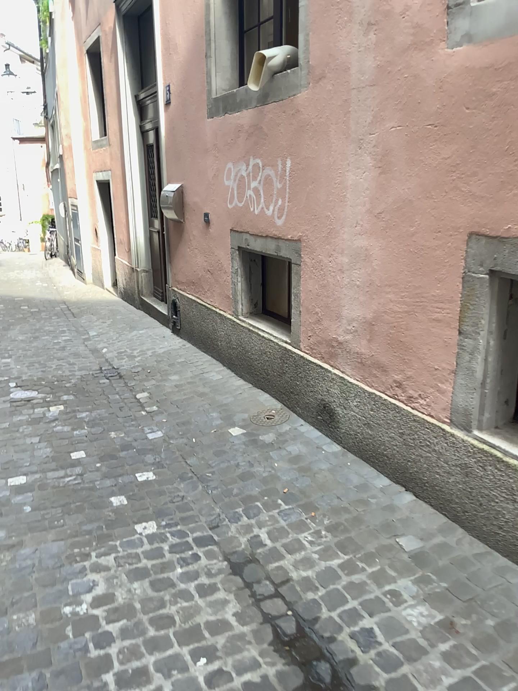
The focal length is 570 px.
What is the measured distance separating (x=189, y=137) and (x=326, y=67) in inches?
85.4

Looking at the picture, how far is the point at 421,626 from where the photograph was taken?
1893 millimetres

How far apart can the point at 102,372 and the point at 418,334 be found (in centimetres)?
301

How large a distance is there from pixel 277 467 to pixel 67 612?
1295 mm

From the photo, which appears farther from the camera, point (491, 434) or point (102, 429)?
point (102, 429)

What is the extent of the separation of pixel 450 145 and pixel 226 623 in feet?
6.30

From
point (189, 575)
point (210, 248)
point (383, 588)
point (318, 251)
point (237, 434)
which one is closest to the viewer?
point (383, 588)

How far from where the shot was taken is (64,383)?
4488 millimetres

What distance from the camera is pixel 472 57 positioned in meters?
2.05

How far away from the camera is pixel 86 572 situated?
2.20 m

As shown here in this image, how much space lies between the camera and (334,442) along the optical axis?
3186 mm

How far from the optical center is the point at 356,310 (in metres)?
2.91

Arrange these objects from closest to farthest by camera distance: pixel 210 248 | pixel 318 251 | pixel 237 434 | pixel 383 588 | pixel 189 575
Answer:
pixel 383 588 → pixel 189 575 → pixel 318 251 → pixel 237 434 → pixel 210 248

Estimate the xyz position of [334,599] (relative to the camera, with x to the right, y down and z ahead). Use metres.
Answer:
(0.27, 0.93, 2.05)

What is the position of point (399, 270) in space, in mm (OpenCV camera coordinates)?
(633, -304, 2568)

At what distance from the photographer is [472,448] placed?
2.28 meters

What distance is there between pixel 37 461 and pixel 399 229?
2.25m

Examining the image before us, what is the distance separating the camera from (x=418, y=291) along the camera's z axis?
2473 mm

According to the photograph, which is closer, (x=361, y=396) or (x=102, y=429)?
(x=361, y=396)

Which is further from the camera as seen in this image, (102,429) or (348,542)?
(102,429)

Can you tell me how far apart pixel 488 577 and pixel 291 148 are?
2407mm

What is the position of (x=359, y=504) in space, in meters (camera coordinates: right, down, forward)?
(0.46, 0.75, 2.59)

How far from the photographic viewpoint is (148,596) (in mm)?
2080
